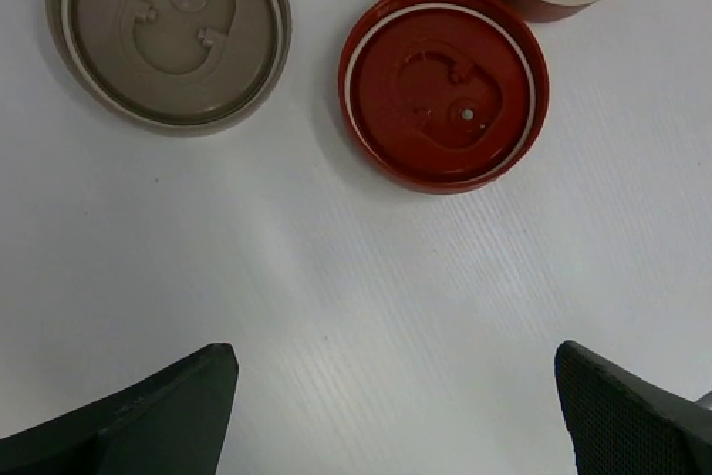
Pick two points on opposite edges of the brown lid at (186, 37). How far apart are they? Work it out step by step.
Physical span ~ 11.4 cm
Edges: (56, 37), (289, 37)
Span in the image = 289 - 56 = 233 px
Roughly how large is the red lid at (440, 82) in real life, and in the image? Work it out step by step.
Physical span ~ 11.6 cm
Edges: (369, 11), (518, 160)
Span in the image = sqrt((518 - 369)**2 + (160 - 11)**2) = 211 px
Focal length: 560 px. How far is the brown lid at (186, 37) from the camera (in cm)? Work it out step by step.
Depth = focal length * physical span / span in the image = 560 * 11.4 / 233 = 27.4 cm
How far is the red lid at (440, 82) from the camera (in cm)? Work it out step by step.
Depth = focal length * physical span / span in the image = 560 * 11.6 / 211 = 30.8 cm
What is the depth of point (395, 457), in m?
0.34
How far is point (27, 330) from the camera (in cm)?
28.4
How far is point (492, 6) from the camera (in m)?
0.31
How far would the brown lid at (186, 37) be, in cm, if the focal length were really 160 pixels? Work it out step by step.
Depth = focal length * physical span / span in the image = 160 * 11.4 / 233 = 7.8 cm
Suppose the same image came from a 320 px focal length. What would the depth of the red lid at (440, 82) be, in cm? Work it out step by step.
Depth = focal length * physical span / span in the image = 320 * 11.6 / 211 = 17.6 cm
